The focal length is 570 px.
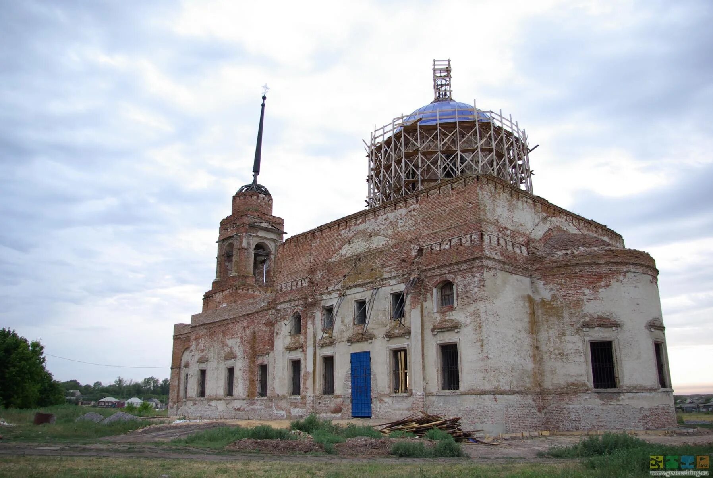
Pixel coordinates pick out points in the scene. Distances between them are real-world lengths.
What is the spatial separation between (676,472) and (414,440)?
22.3 feet

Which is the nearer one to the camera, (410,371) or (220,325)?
(410,371)

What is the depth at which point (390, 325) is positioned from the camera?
64.4 ft

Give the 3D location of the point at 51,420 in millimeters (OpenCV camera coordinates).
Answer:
(-14616, 8709, 27359)

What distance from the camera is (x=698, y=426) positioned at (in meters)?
18.9

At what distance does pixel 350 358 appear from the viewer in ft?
68.1

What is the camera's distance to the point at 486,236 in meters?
17.7

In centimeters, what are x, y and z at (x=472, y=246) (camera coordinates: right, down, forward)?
(361, 23, 1770)

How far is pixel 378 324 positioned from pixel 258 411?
8.37 meters

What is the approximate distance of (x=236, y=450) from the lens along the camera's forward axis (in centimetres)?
1336

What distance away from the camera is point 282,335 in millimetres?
24297

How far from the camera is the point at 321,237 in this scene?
2381 cm

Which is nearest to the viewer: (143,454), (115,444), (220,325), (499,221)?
(143,454)

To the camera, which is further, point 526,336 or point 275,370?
point 275,370

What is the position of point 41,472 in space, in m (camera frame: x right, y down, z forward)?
(-5.09, 3.78, 9.20)

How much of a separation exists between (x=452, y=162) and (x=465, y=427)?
13037 millimetres

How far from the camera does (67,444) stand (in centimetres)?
1535

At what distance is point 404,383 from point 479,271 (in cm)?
463

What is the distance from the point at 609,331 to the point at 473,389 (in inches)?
179

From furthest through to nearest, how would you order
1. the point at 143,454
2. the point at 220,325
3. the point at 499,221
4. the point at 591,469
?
the point at 220,325 > the point at 499,221 > the point at 143,454 > the point at 591,469

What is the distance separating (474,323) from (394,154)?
12111mm

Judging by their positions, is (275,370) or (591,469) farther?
(275,370)

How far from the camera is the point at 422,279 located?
61.9 feet
